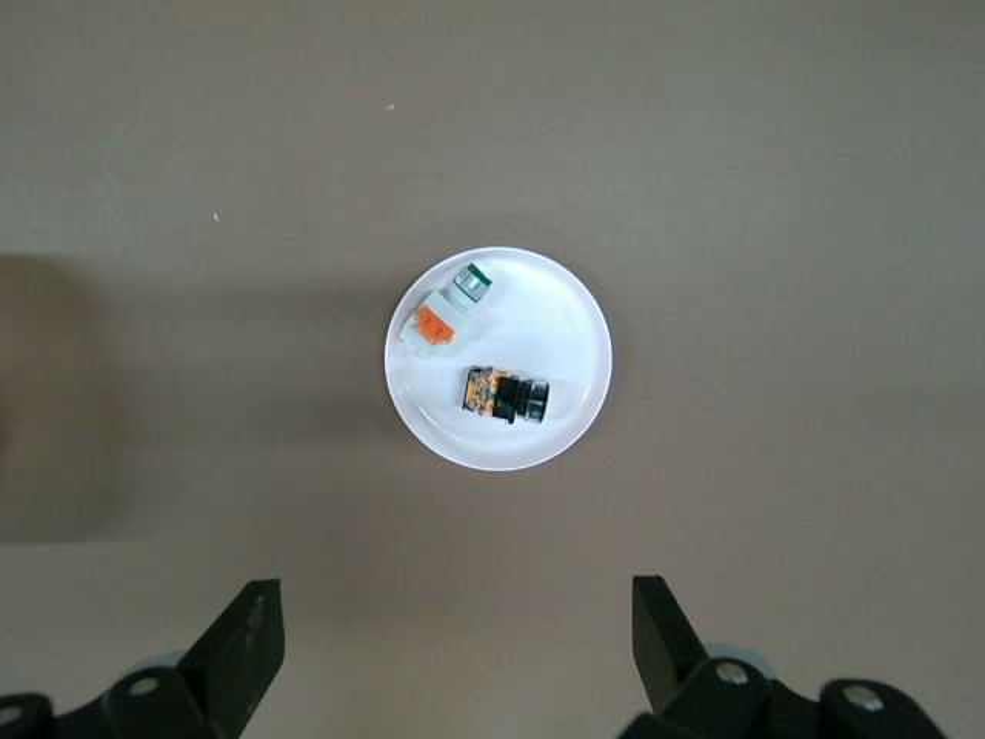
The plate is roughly 185 millimeters across.
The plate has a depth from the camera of 489 millimeters.
